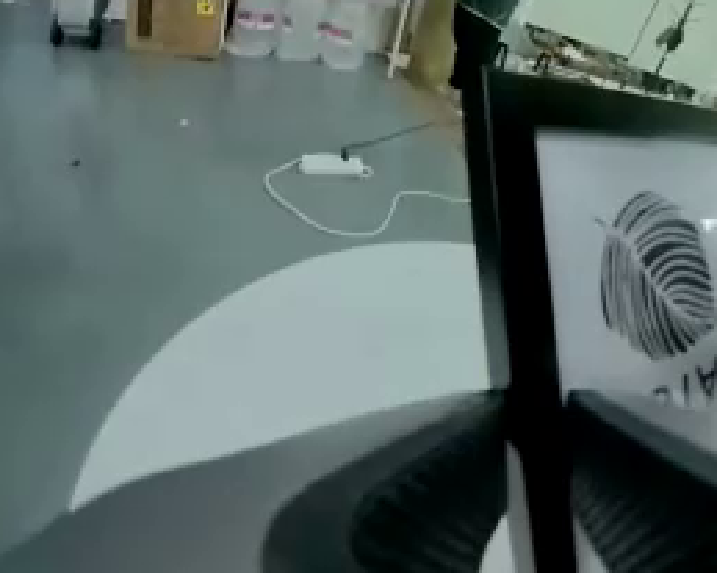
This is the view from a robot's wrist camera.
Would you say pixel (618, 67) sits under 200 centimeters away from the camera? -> no
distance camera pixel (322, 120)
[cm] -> Around 189.9 centimeters.
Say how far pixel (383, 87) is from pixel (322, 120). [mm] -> Roughly 665 millimeters in a straight line.
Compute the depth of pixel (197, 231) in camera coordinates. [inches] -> About 51.4 inches from the camera.
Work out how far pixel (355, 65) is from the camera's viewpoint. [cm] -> It's about 243.5 centimeters away.
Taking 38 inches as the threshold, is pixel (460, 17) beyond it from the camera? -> yes
